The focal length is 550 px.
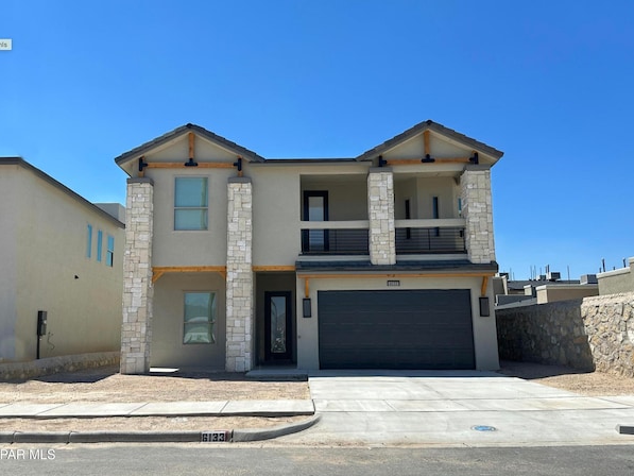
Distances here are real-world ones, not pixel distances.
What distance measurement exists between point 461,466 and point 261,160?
12.7m

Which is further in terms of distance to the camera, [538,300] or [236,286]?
[538,300]

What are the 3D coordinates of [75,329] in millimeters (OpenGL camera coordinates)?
(-9433, -3595, -21544)

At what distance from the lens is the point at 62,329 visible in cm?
2032

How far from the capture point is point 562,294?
28135 mm

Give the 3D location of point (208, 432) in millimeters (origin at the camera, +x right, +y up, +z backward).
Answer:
(-1593, -2866, -8091)

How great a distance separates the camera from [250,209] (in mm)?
17209

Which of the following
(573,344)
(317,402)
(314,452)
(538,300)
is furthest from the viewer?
(538,300)

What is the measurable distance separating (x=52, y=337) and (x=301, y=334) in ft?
30.4

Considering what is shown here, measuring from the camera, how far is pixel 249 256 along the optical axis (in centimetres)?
1707

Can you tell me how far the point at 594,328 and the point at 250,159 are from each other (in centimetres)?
1109

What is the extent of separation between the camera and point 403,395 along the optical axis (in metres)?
11.9

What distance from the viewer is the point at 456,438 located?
8.09 meters

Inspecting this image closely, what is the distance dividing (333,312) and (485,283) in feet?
15.5

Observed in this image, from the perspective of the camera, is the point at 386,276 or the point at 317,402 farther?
the point at 386,276

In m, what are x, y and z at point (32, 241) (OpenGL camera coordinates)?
(-9.20, -0.12, -17.81)

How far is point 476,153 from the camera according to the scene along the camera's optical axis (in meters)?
17.5

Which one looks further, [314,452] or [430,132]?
[430,132]

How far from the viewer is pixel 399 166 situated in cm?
1762

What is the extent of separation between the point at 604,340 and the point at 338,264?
24.9ft

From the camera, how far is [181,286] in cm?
1919

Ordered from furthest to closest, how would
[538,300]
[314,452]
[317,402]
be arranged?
[538,300], [317,402], [314,452]

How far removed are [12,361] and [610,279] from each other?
22.3 meters
